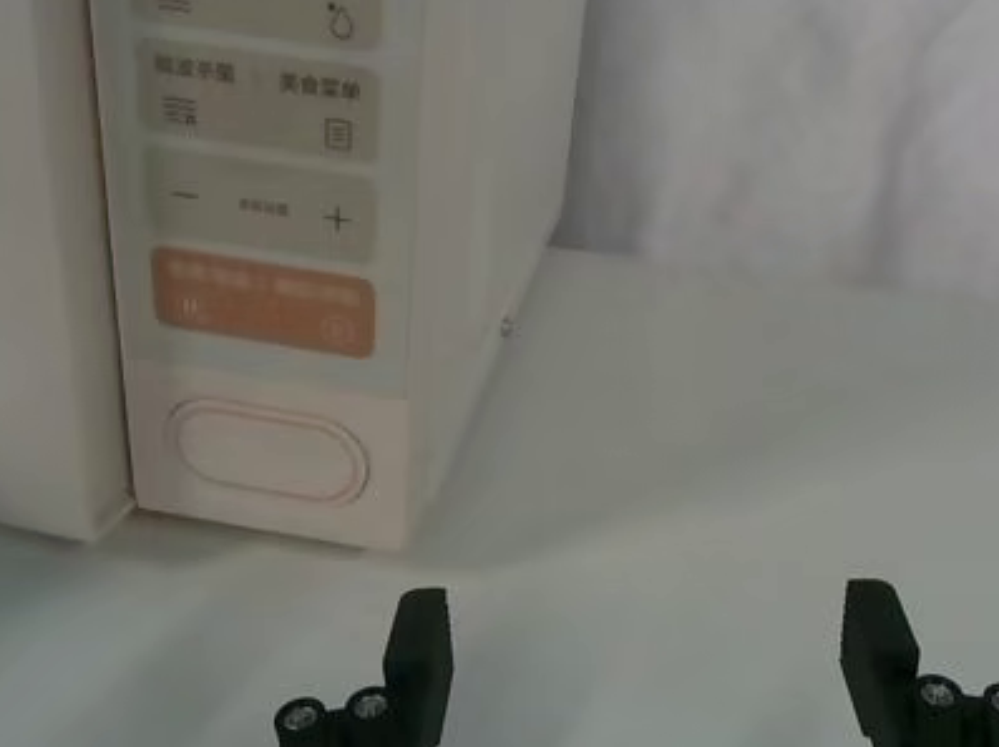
**How long does the pill-shaped button at pixel [270, 453] measure from end to end?
(A) 2.7 cm (B) 0.7 cm (C) 1.3 cm (D) 5.3 cm**
(D)

**Please, the length of the orange key at pixel [267, 308]?
(A) 4.0 cm (B) 2.8 cm (C) 2.0 cm (D) 5.7 cm**
(D)

